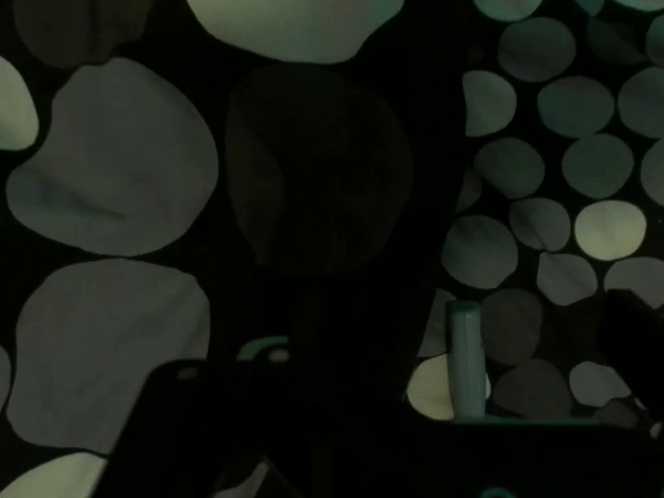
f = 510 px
Operator: What's the range from the camera to the spot at pixel (346, 259)? Answer in inches.
Robot: 10.8 inches or so.
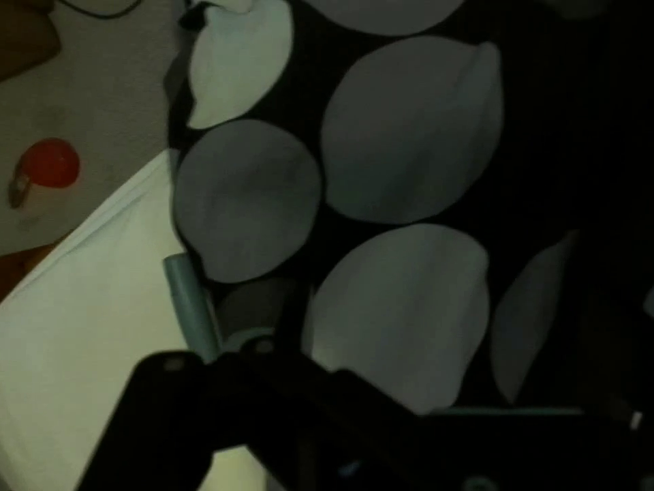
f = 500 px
Operator: What's the range from the camera to the spot at pixel (51, 99)? Answer in inches.
Robot: 47.4 inches or so.
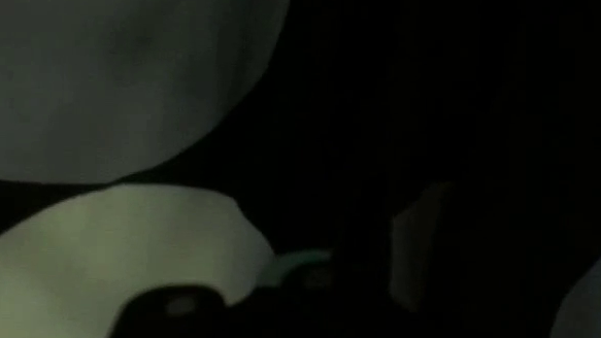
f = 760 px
Operator: What's the range from the camera to the spot at pixel (6, 111)? Answer in inches.
Robot: 9.4 inches or so.
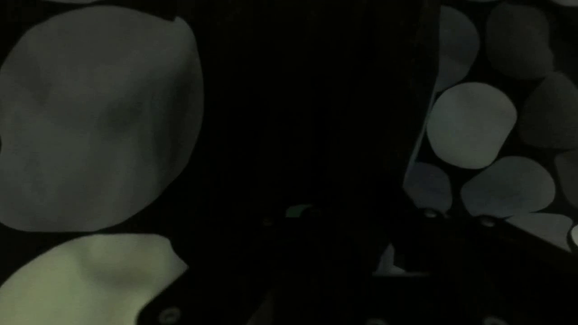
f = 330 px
Operator: What's the range from the camera to the spot at pixel (511, 159)? Answer in inches.
Robot: 8.6 inches or so.
